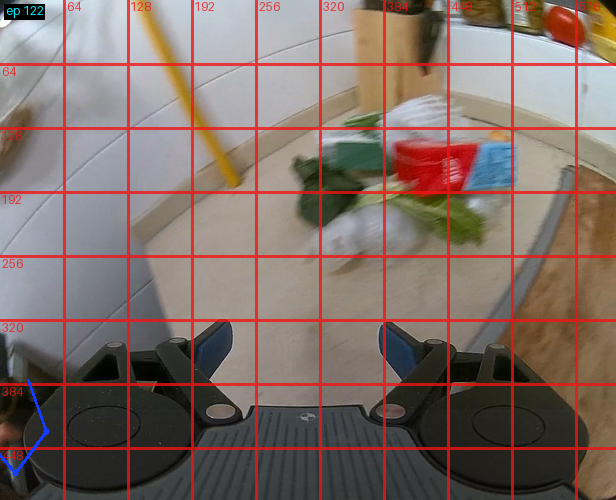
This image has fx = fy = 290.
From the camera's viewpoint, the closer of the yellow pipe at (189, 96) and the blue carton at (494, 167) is the blue carton.
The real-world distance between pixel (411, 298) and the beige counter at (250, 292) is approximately 15 centimeters.
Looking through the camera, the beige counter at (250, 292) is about 28 centimeters away.
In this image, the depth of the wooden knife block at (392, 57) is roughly 34 centimeters.
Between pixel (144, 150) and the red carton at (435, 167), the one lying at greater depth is pixel (144, 150).
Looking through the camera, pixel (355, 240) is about 23 centimeters away.
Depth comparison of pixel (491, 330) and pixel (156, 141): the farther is pixel (156, 141).
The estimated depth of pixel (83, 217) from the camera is 35 centimeters.
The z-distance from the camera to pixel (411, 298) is 22 centimeters.
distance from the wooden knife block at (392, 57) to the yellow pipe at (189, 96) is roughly 31 centimeters
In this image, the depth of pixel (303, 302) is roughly 25 centimeters.
